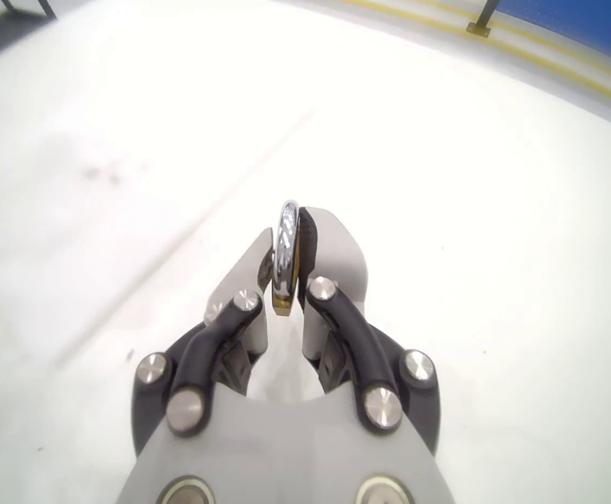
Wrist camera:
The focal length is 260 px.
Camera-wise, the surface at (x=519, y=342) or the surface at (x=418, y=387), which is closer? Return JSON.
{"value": "surface at (x=418, y=387)"}
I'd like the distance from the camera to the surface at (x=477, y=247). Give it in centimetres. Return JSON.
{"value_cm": 19.7}
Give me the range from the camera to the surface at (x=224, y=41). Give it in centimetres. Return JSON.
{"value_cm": 29.0}
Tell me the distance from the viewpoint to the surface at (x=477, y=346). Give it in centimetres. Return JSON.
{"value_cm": 17.1}
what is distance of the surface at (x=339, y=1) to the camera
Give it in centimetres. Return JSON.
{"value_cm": 145.4}
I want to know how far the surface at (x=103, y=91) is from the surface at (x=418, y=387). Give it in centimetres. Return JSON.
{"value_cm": 36.6}
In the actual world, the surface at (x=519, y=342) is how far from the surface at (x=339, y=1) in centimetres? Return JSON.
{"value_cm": 206.5}
